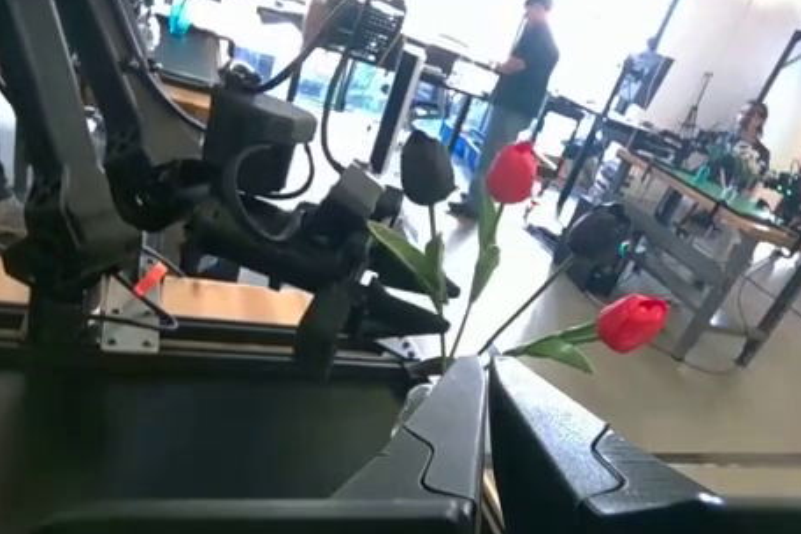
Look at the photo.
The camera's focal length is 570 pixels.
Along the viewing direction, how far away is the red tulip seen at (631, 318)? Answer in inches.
It's 14.7 inches away.
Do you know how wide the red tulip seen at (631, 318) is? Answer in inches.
1.3 inches or so.
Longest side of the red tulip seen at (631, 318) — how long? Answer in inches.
It's about 1.9 inches long.
